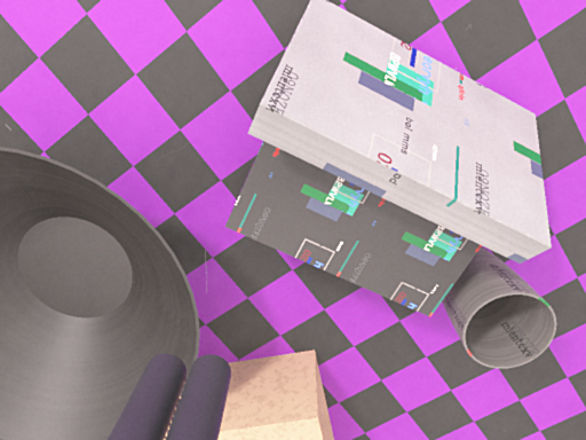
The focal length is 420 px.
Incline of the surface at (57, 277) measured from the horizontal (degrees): 0 deg
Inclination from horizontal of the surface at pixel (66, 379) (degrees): 45 deg
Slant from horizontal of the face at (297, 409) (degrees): 90 deg
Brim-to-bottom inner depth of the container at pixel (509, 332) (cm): 5 cm
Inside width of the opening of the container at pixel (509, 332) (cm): 4 cm
